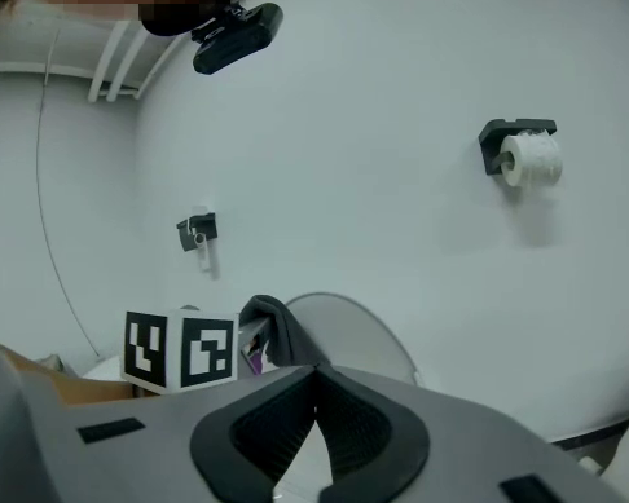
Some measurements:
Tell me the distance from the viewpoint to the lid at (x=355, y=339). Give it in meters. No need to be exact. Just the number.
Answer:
0.26
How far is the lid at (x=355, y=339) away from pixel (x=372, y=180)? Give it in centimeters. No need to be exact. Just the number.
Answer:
40
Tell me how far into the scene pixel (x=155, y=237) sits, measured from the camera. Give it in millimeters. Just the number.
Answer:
1126
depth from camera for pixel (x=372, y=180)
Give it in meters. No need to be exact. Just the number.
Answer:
0.49
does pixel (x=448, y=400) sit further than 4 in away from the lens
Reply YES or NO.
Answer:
NO
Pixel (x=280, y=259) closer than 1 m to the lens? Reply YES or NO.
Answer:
YES
